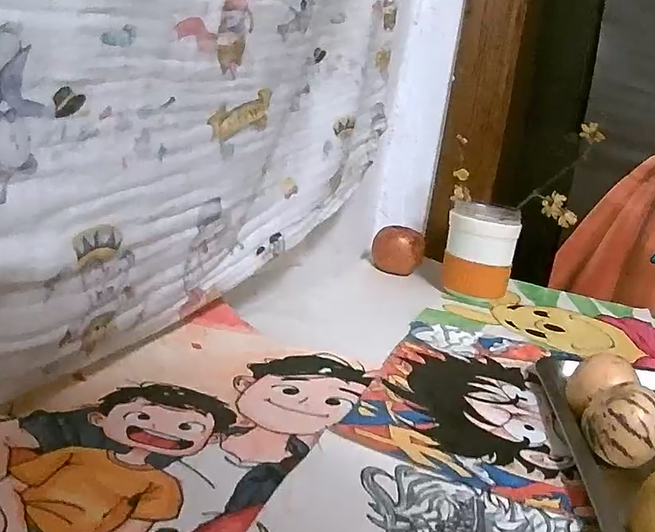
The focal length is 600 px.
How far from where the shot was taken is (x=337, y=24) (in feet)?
1.65

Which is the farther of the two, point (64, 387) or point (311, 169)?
point (311, 169)

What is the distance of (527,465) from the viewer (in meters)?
0.30

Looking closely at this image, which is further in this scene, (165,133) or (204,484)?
(165,133)

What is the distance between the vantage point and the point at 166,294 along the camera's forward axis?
0.35 m

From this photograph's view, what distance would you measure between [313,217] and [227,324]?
139 millimetres

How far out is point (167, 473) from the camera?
250 mm

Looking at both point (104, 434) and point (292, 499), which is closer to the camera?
point (292, 499)

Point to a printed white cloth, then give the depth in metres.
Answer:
[11, 98], 0.214 metres

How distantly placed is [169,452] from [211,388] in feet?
0.27

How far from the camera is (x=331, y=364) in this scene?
41.3cm

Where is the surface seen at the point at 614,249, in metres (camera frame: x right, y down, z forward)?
(0.456, -0.042, 0.884)

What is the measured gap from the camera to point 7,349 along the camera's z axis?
0.768 feet

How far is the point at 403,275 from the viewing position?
28.44 inches

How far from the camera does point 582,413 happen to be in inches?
13.96

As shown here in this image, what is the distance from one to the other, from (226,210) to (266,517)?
217mm

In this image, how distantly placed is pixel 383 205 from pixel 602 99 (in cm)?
41.0

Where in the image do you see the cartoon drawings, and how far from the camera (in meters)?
(116, 468), 0.244 meters

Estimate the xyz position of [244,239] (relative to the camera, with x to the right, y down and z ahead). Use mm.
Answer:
(-61, -21, 439)
